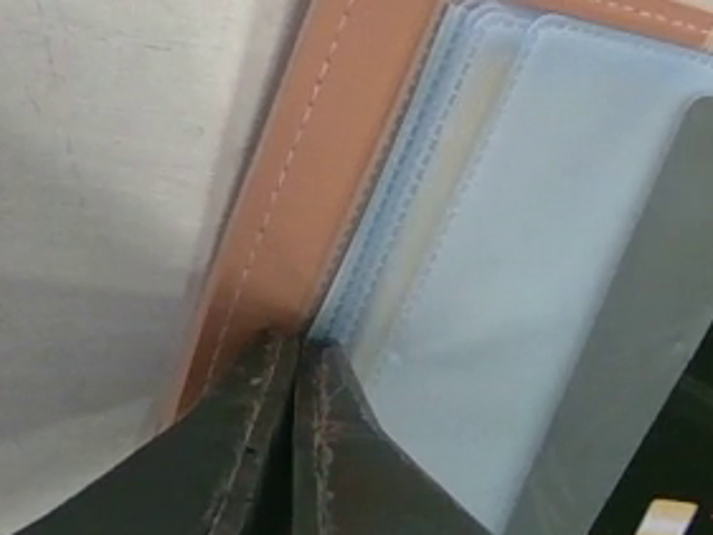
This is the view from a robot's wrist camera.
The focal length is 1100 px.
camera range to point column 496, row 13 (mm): 125
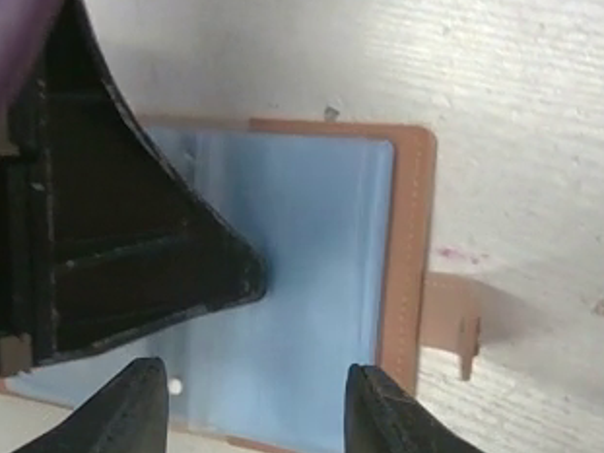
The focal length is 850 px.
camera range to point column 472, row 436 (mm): 241
